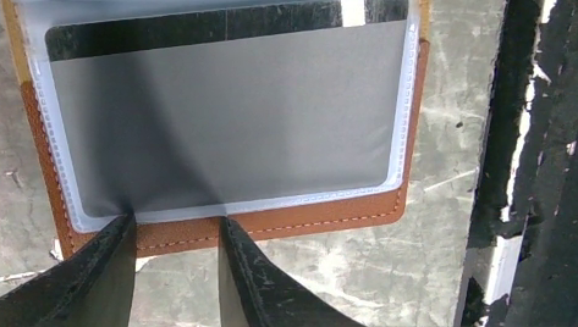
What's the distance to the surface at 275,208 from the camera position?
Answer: 0.152 meters
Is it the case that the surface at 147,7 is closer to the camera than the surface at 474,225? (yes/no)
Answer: yes
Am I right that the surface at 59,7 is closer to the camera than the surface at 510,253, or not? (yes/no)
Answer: yes
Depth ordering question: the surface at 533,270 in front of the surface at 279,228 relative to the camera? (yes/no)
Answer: no
